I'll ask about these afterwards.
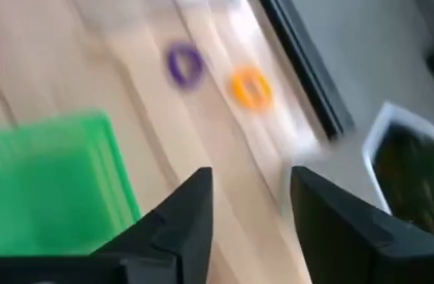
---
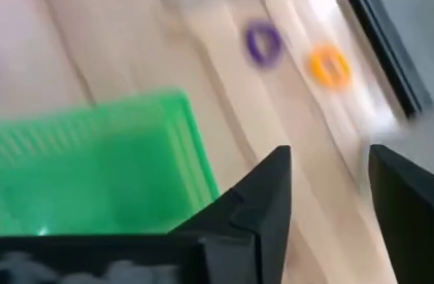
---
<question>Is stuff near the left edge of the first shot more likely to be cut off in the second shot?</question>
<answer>no</answer>
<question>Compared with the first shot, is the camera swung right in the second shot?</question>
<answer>no</answer>
